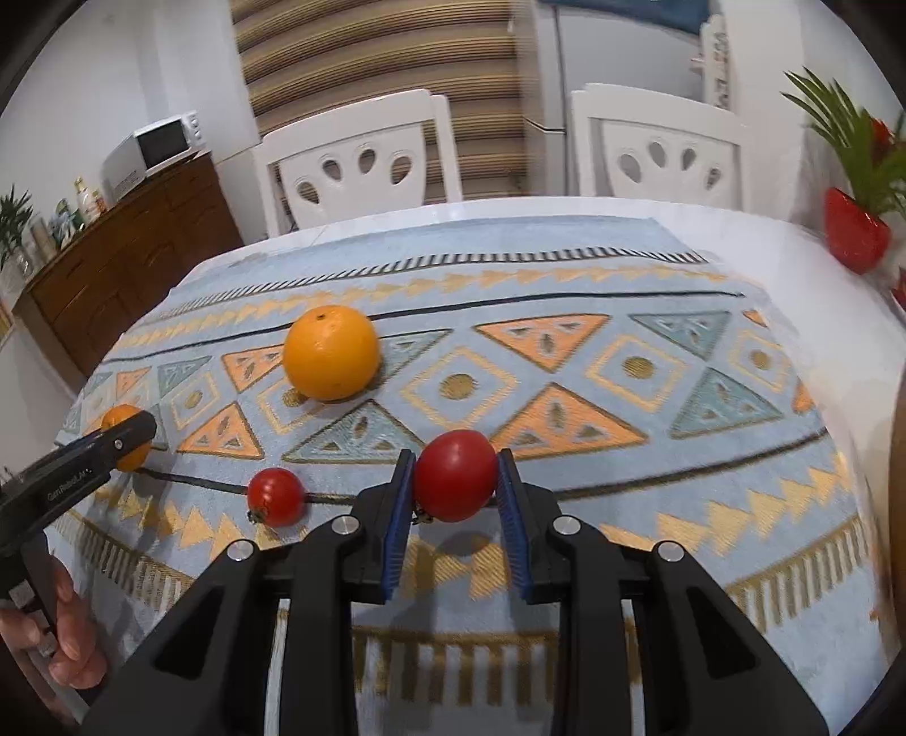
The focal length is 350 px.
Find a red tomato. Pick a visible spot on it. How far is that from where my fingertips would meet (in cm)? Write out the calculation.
Where the fingertips would meet: pixel (456, 470), depth ≈ 12.9 cm
Red tomato: pixel (457, 469), depth ≈ 10.7 cm
Forward = object depth - fingertip depth = 10.7 - 12.9 = -2.2 cm
Right of the fingertips ≈ 0.0 cm
Down from the fingertips ≈ -0.7 cm
Distance = sqrt(forward^2 + right^2 + down^2) = sqrt((-2.2)^2 + 0.0^2 + (-0.7)^2) = 2.3 cm
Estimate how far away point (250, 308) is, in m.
0.28
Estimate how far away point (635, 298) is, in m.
0.21
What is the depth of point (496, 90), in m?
1.17
